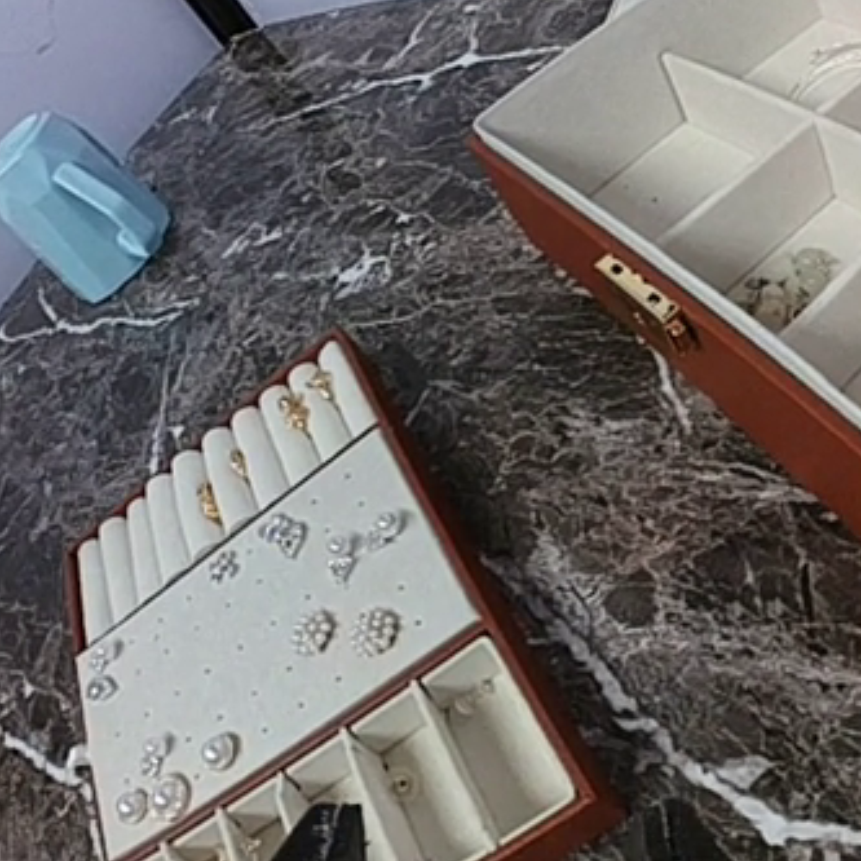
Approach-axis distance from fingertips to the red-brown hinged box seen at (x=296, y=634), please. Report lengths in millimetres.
~136 mm.
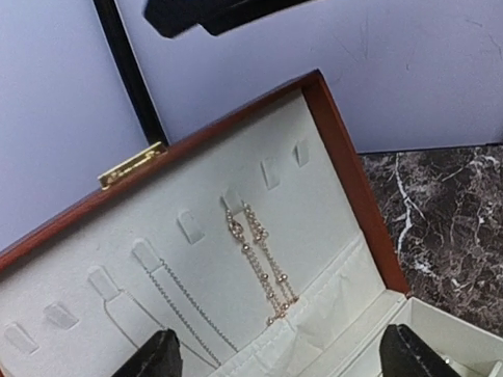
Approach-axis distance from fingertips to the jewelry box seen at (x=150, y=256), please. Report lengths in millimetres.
~61 mm.
